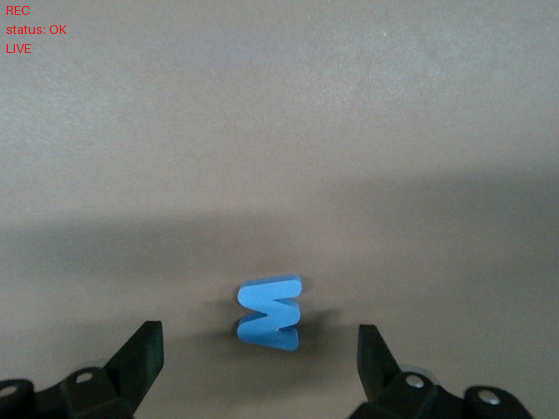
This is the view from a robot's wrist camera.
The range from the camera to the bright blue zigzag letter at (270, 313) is 16.9 cm.
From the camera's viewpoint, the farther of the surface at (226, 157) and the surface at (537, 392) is the surface at (537, 392).
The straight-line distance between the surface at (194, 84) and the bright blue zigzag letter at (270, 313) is 11.6 cm.
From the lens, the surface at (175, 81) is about 15.5 cm away.
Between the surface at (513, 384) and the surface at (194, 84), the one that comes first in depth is the surface at (194, 84).
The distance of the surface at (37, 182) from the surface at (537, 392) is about 28.8 cm.
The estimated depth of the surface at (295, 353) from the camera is 18.2 cm.
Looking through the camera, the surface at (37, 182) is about 16.1 cm away.
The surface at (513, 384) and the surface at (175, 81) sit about 24.1 cm from each other.
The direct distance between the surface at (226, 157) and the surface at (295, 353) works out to 10.9 cm.
